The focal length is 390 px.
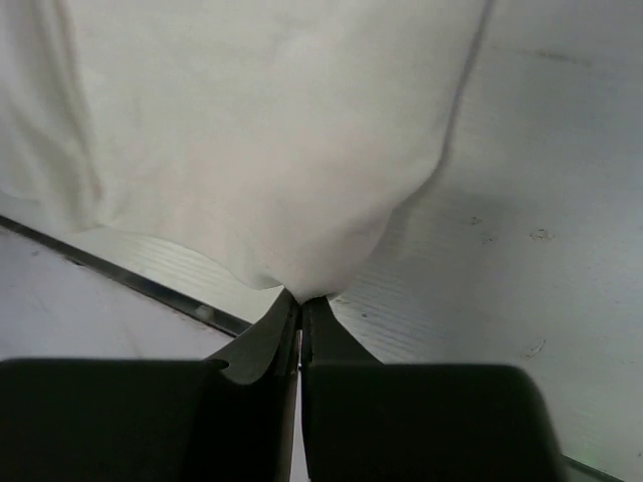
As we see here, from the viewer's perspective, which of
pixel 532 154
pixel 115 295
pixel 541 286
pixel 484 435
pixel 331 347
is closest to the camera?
pixel 484 435

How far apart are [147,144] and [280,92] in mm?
67

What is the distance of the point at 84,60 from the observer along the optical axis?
0.486ft

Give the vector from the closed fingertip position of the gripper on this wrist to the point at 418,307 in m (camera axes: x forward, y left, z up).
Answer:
(0.010, -0.045, -0.008)

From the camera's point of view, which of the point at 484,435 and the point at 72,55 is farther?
the point at 72,55

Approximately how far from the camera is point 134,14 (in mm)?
130

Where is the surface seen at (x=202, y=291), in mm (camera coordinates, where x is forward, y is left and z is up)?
(219, 66, -25)

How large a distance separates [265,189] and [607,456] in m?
0.18

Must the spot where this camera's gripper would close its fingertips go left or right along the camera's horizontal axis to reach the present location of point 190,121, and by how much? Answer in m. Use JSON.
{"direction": "left", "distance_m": 0.042}

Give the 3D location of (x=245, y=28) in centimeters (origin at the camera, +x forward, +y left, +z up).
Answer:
(11.7, 2.3, 6.5)

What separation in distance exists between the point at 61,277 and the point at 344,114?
255mm

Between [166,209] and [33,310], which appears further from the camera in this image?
[33,310]

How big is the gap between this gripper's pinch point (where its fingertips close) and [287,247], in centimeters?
1.8

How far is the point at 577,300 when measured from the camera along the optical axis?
0.13 meters

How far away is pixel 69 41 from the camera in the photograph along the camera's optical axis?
0.14 metres

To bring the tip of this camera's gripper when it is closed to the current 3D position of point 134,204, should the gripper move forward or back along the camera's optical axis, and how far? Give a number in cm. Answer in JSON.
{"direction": "forward", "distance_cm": 2.3}

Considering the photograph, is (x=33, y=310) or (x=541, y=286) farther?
(x=33, y=310)

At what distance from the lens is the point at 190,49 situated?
129 millimetres

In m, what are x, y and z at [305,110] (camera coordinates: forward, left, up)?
(0.124, 0.005, 0.043)

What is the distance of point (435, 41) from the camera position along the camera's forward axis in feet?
0.33

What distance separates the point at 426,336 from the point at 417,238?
0.05 meters

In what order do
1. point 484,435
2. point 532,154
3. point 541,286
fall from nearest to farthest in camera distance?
1. point 484,435
2. point 532,154
3. point 541,286

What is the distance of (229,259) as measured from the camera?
0.17m

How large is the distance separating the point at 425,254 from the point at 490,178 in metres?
0.04

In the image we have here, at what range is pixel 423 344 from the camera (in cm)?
17.1

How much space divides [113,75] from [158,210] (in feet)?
0.18

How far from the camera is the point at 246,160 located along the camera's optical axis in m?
0.14
